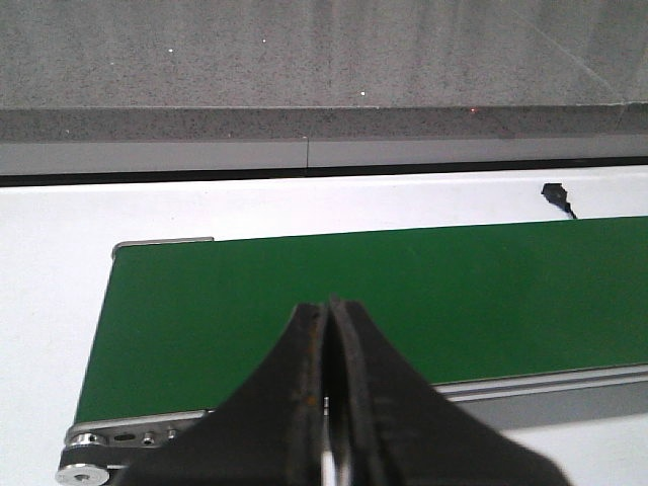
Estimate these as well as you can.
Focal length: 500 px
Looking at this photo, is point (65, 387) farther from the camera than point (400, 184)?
No
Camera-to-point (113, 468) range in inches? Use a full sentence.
Relative to the camera, point (113, 468) sits at a depth of 10.9 inches.
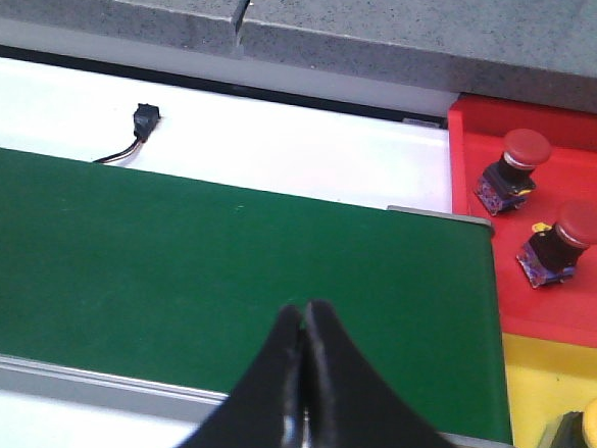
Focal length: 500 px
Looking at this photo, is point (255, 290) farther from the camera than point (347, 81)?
No
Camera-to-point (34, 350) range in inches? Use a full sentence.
Relative to the camera, point (34, 350) sits at a depth of 11.5 inches.
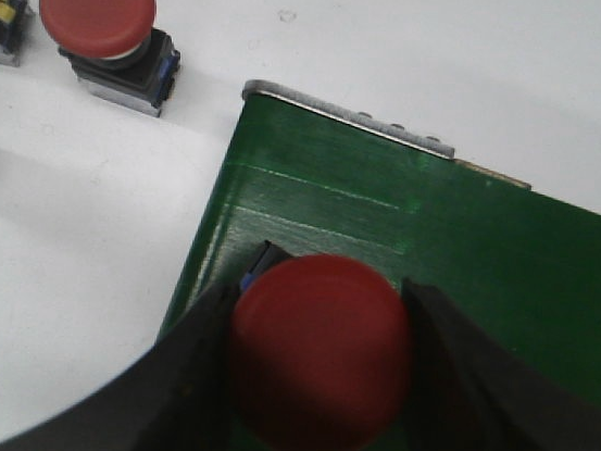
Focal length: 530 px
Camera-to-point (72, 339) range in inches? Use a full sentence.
Relative to the camera, point (72, 339) sits at a depth of 9.5 inches.
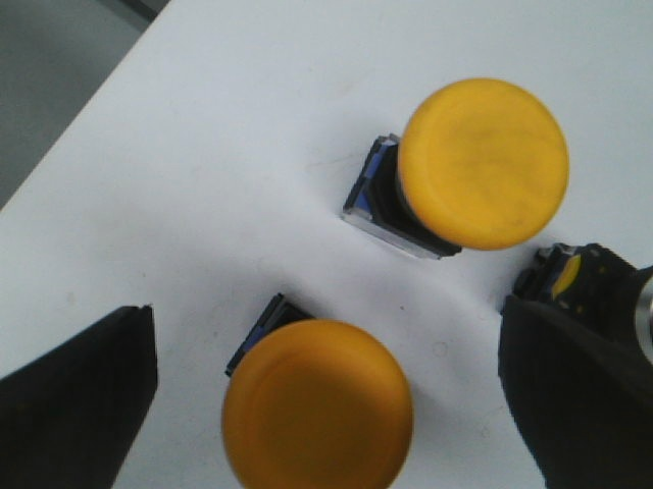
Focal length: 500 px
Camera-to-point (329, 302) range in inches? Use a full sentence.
Relative to the camera, point (329, 302) sits at a depth of 6.9 inches.
